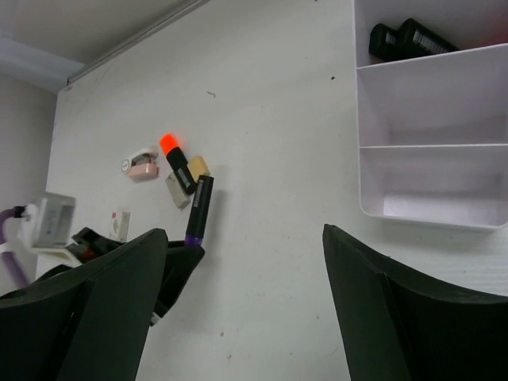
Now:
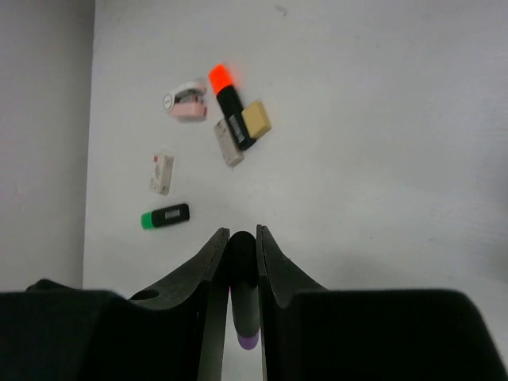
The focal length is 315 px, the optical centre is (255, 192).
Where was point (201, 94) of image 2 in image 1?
[153, 157]
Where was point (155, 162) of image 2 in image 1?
[114, 218]
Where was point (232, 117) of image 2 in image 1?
[180, 169]
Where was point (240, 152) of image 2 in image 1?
[188, 196]
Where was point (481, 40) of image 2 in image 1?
[329, 102]
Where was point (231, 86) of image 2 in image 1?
[177, 147]
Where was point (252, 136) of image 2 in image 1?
[196, 181]
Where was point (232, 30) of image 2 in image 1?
[177, 110]
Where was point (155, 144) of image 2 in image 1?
[113, 204]
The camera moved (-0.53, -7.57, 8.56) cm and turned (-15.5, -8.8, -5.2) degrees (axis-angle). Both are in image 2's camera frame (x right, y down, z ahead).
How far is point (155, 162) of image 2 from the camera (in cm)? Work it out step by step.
Match in image 1: (114, 218)
Lens distortion: small
With the camera's turn undone = (114, 218) rotated by (15.5, 8.8, 5.2) degrees = (169, 122)
Disparity in y = 122 − 162 = -40 px
Pixels from centre = 122 − 192 = -70 px
Depth = (focal length × move down − pixels from centre × move ahead) ÷ disparity = (315 × (-7.57) − (-70) × 8.56) ÷ (-40) = (-2384.55 − (-599.2)) ÷ (-40) = -1785.35 ÷ (-40) = 44.6 cm
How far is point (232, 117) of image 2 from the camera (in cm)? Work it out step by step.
Match in image 1: (180, 169)
Lens distortion: small
With the camera's turn undone = (180, 169) rotated by (15.5, 8.8, 5.2) degrees = (233, 76)
Disparity in y = 76 − 117 = -41 px
Pixels from centre = 76 − 192 = -116 px
Depth = (focal length × move down − pixels from centre × move ahead) ÷ disparity = (315 × (-7.57) − (-116) × 8.56) ÷ (-41) = (-2384.55 − (-992.96)) ÷ (-41) = -1391.59 ÷ (-41) = 33.9 cm
